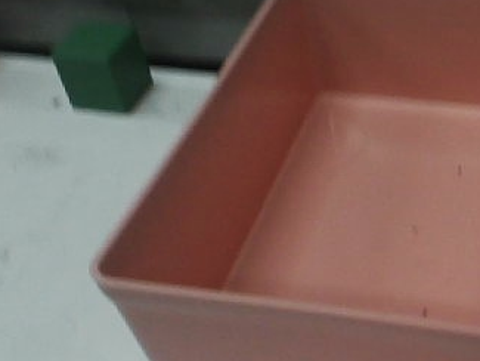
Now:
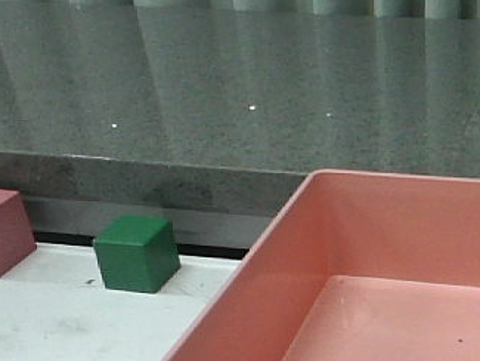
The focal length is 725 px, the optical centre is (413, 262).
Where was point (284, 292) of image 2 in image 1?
[266, 117]
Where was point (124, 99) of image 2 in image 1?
out of view
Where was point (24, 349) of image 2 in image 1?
out of view
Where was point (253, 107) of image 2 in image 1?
out of view
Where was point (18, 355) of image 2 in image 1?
out of view
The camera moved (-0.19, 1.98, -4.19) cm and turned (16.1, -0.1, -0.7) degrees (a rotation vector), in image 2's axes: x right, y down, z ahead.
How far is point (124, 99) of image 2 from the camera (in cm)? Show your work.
In image 1: out of view, so can't triangulate
Estimated depth ~ 80.1 cm
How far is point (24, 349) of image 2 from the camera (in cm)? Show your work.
In image 1: out of view, so can't triangulate
Estimated depth ~ 57.2 cm
